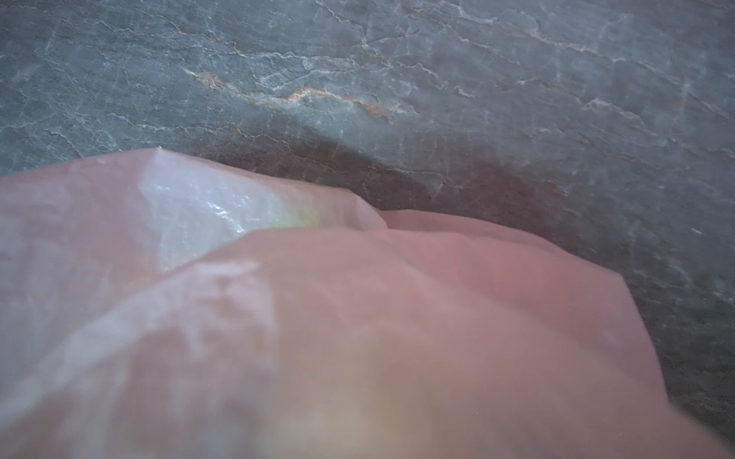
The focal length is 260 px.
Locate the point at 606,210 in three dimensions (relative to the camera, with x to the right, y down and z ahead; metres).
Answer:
(0.163, -0.008, 0.172)

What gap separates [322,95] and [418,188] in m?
0.101

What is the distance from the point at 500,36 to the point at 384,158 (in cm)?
13.0

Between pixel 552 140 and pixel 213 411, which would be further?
pixel 552 140

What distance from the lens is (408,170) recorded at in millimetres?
185

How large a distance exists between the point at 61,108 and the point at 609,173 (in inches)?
16.68

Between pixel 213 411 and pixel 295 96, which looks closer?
pixel 213 411

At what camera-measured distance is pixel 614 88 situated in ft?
0.615

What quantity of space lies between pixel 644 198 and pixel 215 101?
1.037 feet

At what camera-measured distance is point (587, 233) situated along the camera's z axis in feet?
0.559

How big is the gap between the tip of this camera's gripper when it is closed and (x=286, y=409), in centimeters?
5.1

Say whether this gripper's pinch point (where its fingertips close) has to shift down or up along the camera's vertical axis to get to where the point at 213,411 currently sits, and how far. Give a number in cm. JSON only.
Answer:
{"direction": "down", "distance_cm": 3.7}

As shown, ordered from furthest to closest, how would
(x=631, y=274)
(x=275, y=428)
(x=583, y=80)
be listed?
(x=583, y=80), (x=631, y=274), (x=275, y=428)

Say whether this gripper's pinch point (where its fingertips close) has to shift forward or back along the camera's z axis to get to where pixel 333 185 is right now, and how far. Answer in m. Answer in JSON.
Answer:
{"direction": "forward", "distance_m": 0.092}

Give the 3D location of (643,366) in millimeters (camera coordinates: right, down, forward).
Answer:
(152, 73, 140)

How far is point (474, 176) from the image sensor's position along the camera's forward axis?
0.596ft

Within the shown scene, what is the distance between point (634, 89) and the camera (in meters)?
0.186

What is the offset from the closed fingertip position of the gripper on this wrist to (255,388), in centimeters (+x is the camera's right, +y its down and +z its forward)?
(-3.0, -0.5, -1.9)

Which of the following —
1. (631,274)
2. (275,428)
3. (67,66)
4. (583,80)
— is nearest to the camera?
(275,428)

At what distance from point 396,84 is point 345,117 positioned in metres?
0.047

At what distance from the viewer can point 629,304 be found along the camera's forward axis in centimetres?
15.1

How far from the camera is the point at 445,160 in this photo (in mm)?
185

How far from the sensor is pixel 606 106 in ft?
0.608

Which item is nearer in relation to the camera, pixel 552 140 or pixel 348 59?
pixel 552 140

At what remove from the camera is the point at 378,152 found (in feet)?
0.621

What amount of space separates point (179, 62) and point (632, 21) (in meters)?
0.359

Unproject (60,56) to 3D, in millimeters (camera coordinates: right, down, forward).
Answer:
(-261, -135, 223)
